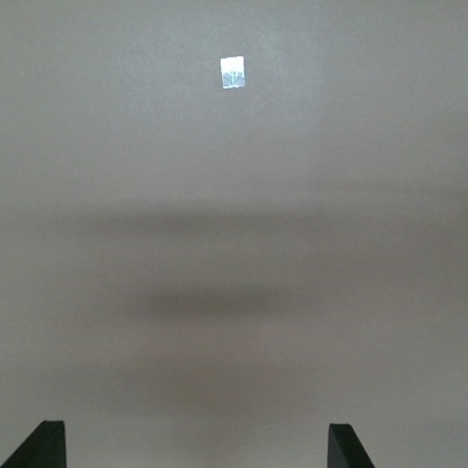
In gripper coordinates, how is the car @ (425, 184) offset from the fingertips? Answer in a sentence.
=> I can't see the car here.
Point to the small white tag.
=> (234, 71)
